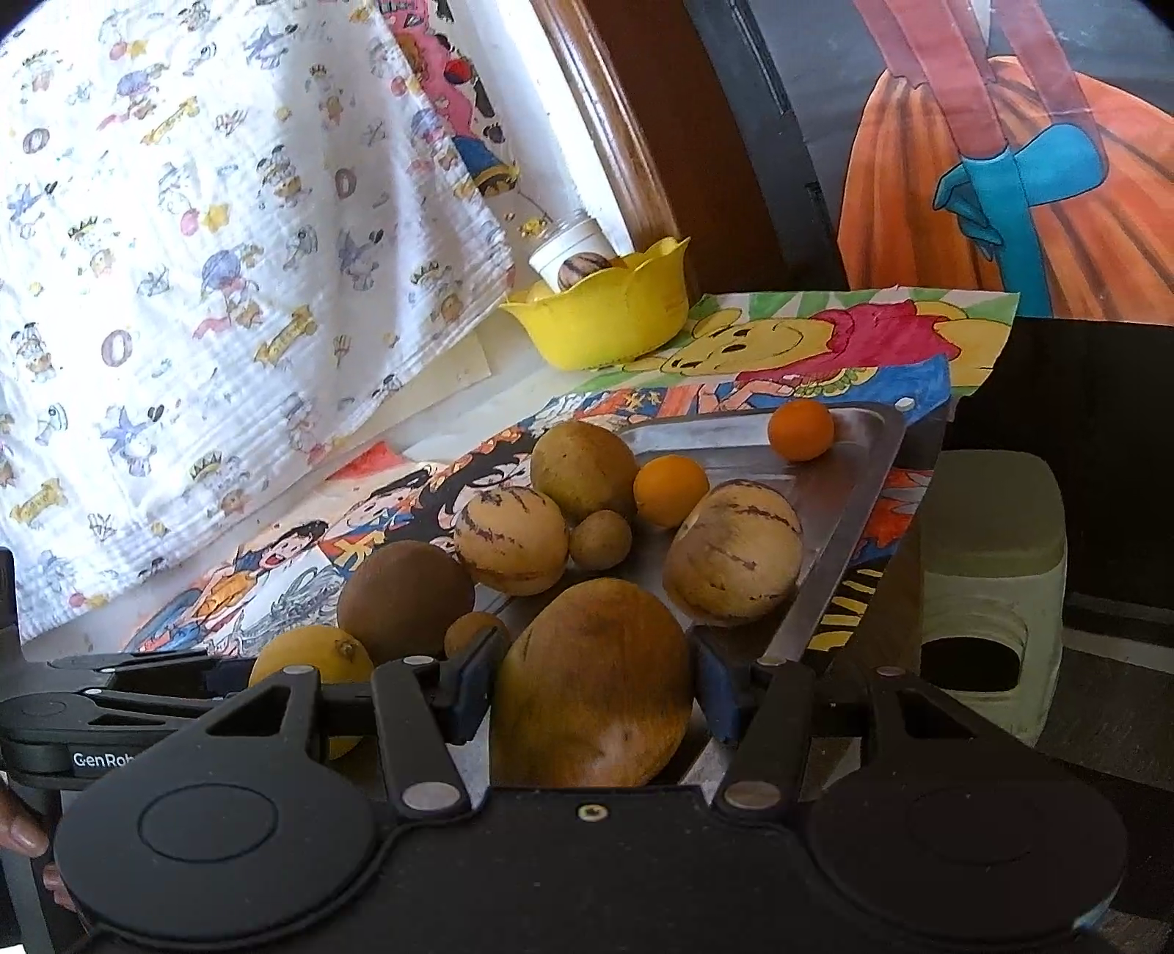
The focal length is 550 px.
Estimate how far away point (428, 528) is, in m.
0.38
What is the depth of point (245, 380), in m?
0.43
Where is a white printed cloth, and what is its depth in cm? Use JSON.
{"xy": [246, 230], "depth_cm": 39.4}
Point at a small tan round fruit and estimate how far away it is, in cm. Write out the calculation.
Location: (601, 541)
Endpoints: (577, 565), (623, 519)
Apparent size = √((623 - 577)² + (565 - 519)²) = 65 px
True size ≈ 2.9 cm
Depth = focal length × true size / apparent size = 550 × 2.9 / 65 = 24.5 cm
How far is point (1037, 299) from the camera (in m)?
0.49
